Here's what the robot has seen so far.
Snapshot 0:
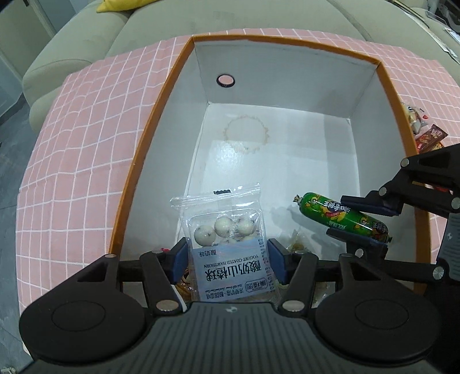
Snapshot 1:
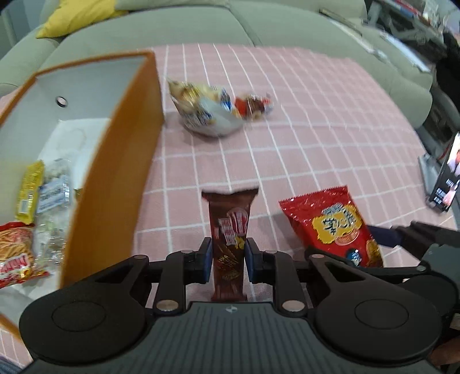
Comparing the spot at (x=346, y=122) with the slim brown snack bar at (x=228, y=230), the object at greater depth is the spot at (x=346, y=122).
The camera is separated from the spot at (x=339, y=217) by 197mm.
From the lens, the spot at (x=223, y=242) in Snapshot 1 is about 136mm away.
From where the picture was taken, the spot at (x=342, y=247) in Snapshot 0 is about 212mm away.
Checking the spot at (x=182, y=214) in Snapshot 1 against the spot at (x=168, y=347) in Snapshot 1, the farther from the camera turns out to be the spot at (x=182, y=214) in Snapshot 1.
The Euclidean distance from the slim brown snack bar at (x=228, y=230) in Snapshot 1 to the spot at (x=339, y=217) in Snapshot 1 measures 128mm.
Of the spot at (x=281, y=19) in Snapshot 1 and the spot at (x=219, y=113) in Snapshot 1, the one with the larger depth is the spot at (x=281, y=19) in Snapshot 1.
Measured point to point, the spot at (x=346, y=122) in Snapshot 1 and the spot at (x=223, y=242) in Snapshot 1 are 344mm apart.
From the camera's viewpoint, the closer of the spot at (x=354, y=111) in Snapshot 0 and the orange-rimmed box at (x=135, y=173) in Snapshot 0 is the orange-rimmed box at (x=135, y=173) in Snapshot 0.
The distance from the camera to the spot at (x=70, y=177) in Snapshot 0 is 268mm.
